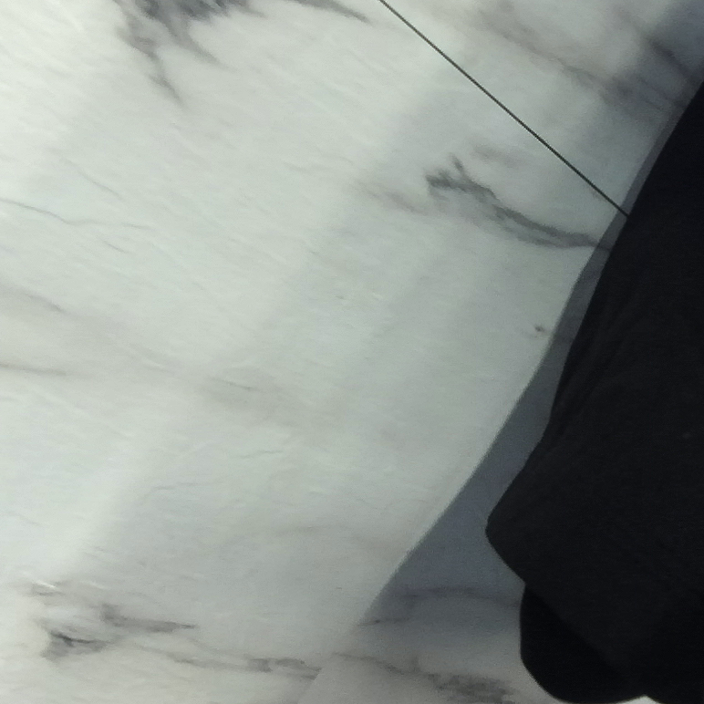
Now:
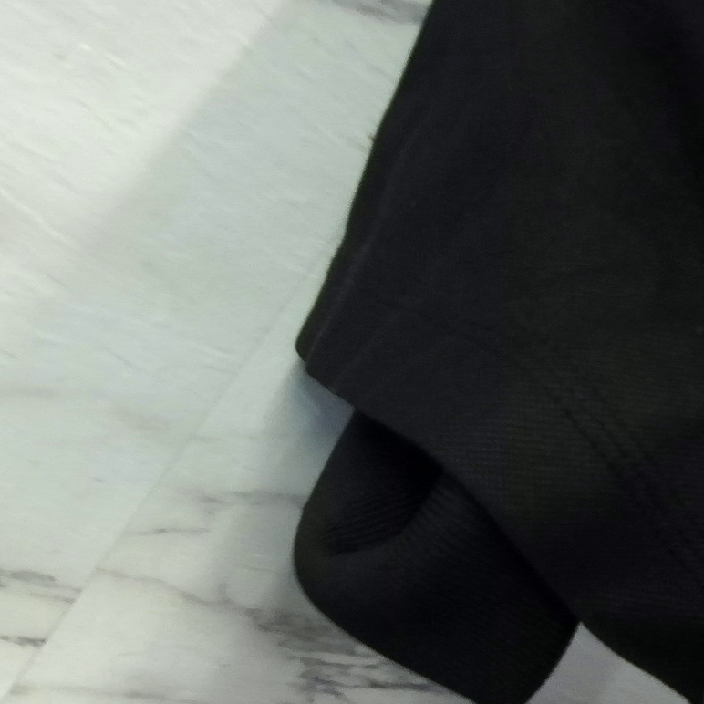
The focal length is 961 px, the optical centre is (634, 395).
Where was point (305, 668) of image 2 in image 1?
out of view
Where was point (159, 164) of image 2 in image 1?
[398, 363]
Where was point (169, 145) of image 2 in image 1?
[406, 349]
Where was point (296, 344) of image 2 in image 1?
[481, 480]
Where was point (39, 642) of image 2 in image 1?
out of view
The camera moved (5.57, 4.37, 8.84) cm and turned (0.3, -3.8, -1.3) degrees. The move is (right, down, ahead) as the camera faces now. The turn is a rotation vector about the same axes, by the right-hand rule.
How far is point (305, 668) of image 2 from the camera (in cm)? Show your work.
Match in image 1: out of view, so can't triangulate
Depth: about 29.0 cm
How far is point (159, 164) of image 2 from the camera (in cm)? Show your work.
Match in image 1: (398, 363)
Lens distortion: small
Corrected for the turn = (398, 363) rotated by (-0.3, 3.8, 1.3) degrees = (465, 364)
Parallax in x = 465 - 159 = 306 px
Pixels from centre = 465 - 634 = -169 px
Depth = (focal length * move right - pixels from centre * move ahead) / parallax = (961 * 5.57 - (-169) * 8.84) / 306 = (5352.77 - (-1493.96)) / 306 = 6846.73 / 306 = 22.4 cm
